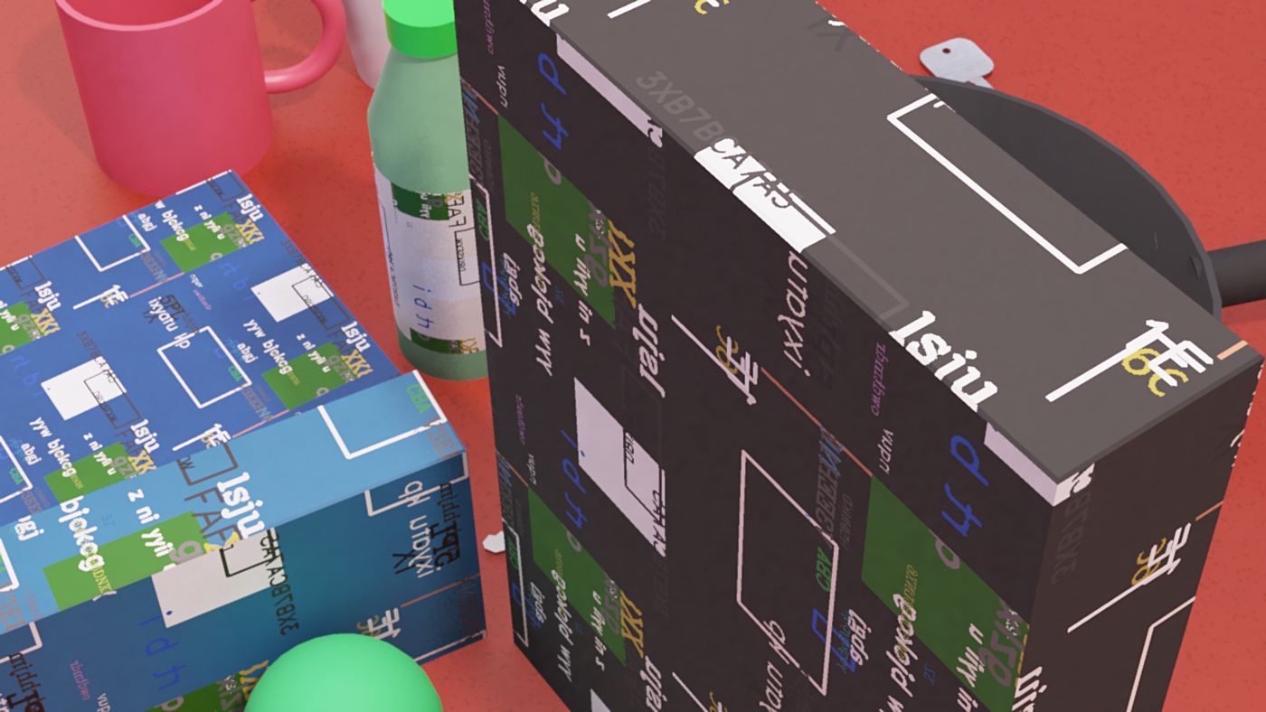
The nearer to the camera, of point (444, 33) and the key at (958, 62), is point (444, 33).
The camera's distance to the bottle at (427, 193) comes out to 29.2 inches.
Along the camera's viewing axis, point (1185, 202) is 34.3 inches out.
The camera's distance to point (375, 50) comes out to 35.6 inches.
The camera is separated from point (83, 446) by 29.9 inches.
